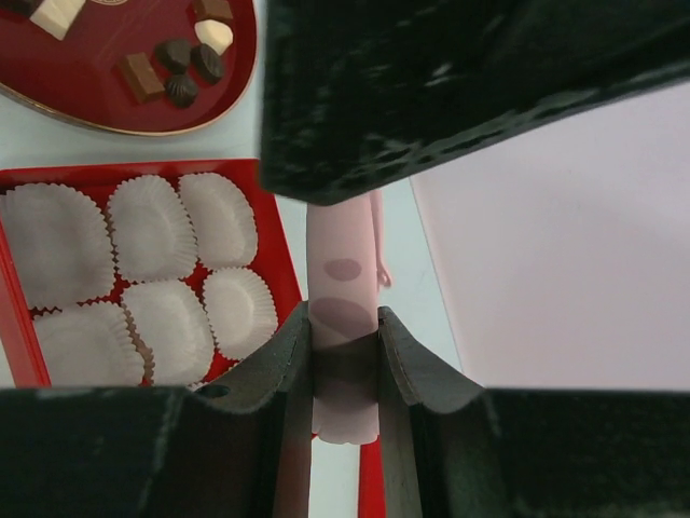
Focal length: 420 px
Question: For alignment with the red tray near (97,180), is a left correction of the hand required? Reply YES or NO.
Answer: YES

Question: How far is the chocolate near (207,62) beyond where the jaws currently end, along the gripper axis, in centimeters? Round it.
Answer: 31 centimeters

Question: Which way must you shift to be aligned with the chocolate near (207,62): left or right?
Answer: Left

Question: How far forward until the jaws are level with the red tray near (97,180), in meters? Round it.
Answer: 0.15 meters

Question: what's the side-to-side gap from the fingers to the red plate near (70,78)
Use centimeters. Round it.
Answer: Left 21 centimeters

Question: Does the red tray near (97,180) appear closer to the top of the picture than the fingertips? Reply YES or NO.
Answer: YES

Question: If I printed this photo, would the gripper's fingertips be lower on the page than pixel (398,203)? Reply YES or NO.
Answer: YES

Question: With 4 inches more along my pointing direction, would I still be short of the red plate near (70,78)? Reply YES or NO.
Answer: YES

